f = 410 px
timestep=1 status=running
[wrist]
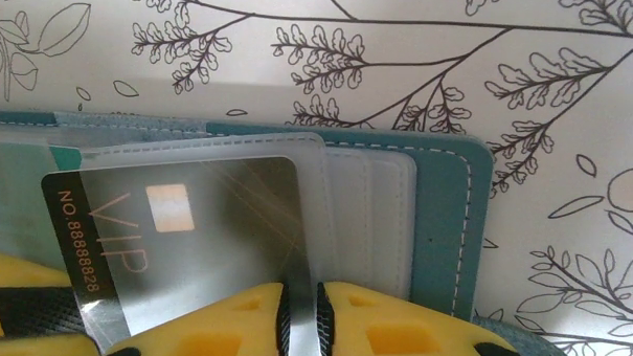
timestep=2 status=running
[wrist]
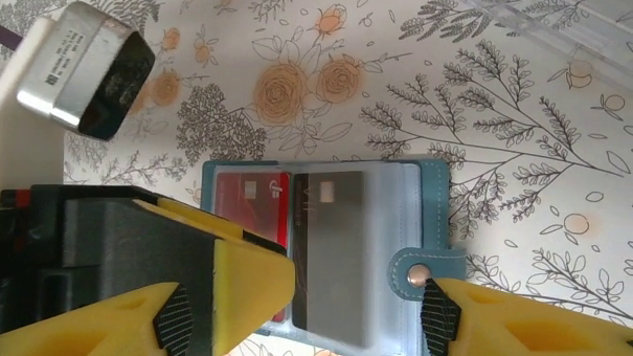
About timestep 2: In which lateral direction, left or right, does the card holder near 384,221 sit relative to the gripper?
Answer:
Right
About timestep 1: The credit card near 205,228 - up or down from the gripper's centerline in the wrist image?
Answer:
Up
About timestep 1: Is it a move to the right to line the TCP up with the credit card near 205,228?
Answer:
Nope
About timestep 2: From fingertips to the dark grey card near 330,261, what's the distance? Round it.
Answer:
13 cm
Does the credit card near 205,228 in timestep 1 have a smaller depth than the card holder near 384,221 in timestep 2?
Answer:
Yep
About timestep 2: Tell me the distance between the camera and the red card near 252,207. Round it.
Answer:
25 cm
